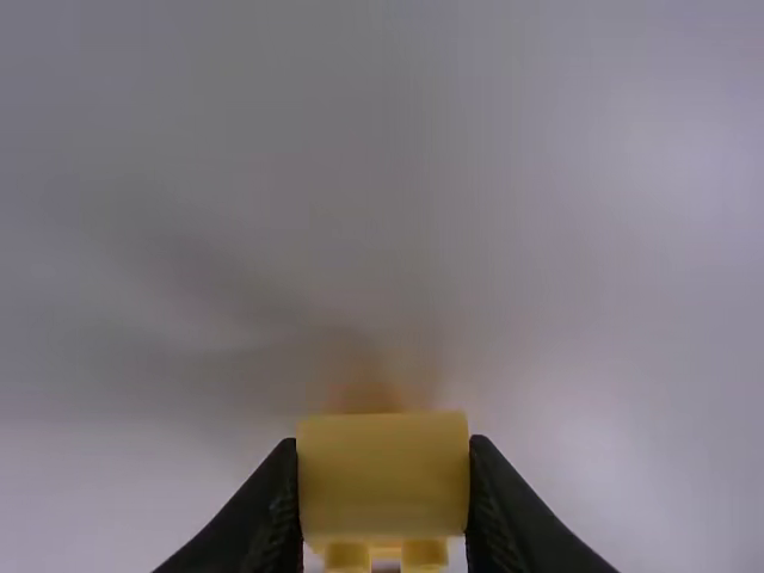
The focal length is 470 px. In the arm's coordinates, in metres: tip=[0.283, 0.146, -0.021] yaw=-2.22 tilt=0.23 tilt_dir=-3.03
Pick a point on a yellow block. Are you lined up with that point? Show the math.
Yellow block: pixel (383, 476)
Spot straight below the gripper: (386, 463)
Error right in the image ≈ -0.002 m
Error up in the image ≈ 0.007 m (as if seen from straight overhead; perspective puts the point's pixel below the landing spot)
Image right, in the arm's axes = (cos(yaw), sin(yaw)) = (cos(-2.22), sin(-2.22)) = (-0.605, -0.797)
Image up, in the arm's axes = (-sin(yaw), cos(yaw)) = (0.797, -0.605)
Move = error right · image right + error up · image up = -0.002 · (-0.605, -0.797) + 0.007 · (0.797, -0.605) = (0.007, -0.003) m
Goal = tip + move = (0.283, 0.146) + (0.007, -0.003) = (0.290, 0.143) m
Distance to move = √(0.007² + (-0.003)²) = 0.008 m
Lined up (within 0.02 m)? 0.008 < 0.02, so yes
